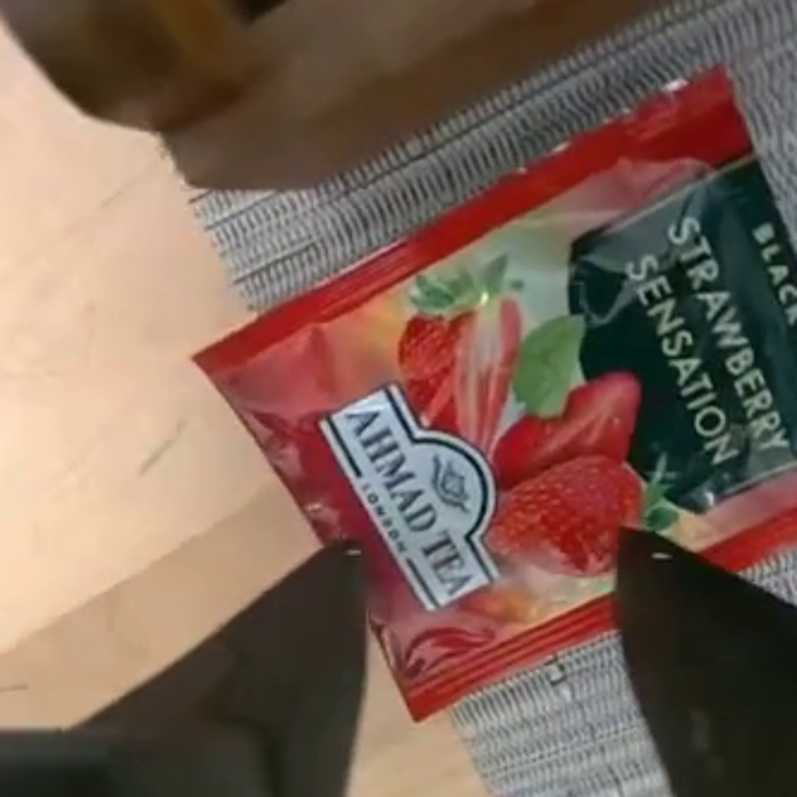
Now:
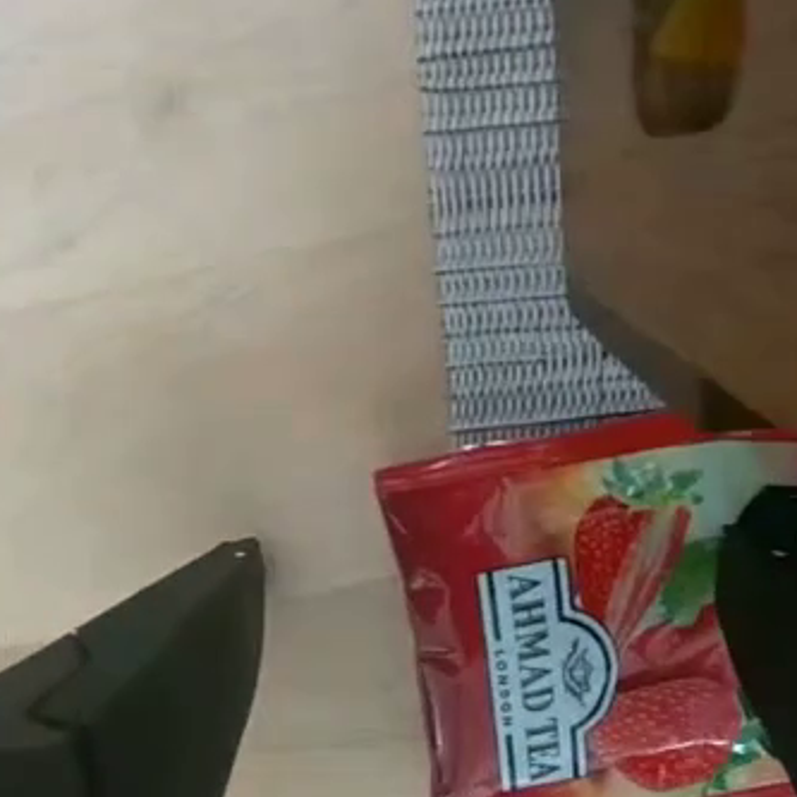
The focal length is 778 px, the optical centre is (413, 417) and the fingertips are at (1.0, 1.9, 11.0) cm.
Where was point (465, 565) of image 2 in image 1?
[304, 418]
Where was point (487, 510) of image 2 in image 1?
[306, 363]
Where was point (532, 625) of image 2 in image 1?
[387, 454]
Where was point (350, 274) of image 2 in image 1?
[129, 223]
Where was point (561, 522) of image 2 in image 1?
[381, 352]
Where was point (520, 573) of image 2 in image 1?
[357, 409]
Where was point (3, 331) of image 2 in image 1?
out of view
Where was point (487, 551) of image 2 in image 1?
[319, 399]
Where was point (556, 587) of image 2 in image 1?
[397, 413]
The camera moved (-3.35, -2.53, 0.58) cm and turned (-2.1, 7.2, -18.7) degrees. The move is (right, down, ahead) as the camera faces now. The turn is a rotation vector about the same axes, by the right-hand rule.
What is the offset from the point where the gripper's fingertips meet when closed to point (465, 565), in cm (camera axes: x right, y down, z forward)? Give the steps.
Same point in image 1: (304, 418)
Lens distortion: small
Without the rotation = (304, 418) rotated by (2.1, -7.2, 18.7) degrees = (214, 338)
Disparity in x = 214 − 465 = -251 px
Pixels from centre = 214 − 413 = -199 px
Depth = (focal length × move right − pixels from centre × move ahead) / disparity = (778 × (-3.35) − (-199) × 0.58) / (-251) = (-2606.3 − (-115.42)) / (-251) = -2490.88 / (-251) = 9.9 cm
Right of the camera = (x − centre x) × depth / focal length = (465 − 413) × 9.9 / 778 = 0.7 cm
Down from the camera = (y − centre y) × depth / focal length = (565 − 417) × 9.9 / 778 = 1.9 cm
Offset = (right, down, depth) − fingertips = (0.7, 1.9, 9.9) − (1.0, 1.9, 11.0) = (-0.3, 0.0, -1.1) cm
Between the fingers? yes
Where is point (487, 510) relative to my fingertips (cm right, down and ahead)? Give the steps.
Same point in image 1: (306, 363)
Lens distortion: small
Without the rotation = (306, 363) rotated by (2.1, -7.2, 18.7) degrees = (234, 285)
Disparity in x = 234 − 487 = -253 px
Pixels from centre = 234 − 413 = -179 px
Depth = (focal length × move right − pixels from centre × move ahead) / disparity = (778 × (-3.35) − (-179) × 0.58) / (-253) = (-2606.3 − (-103.82)) / (-253) = -2502.48 / (-253) = 9.9 cm
Right of the camera = (x − centre x) × depth / focal length = (487 − 413) × 9.9 / 778 = 0.9 cm
Down from the camera = (y − centre y) × depth / focal length = (510 − 417) × 9.9 / 778 = 1.2 cm
Offset = (right, down, depth) − fingertips = (0.9, 1.2, 9.9) − (1.0, 1.9, 11.0) = (-0.1, -0.7, -1.1) cm
Between the fingers? maybe
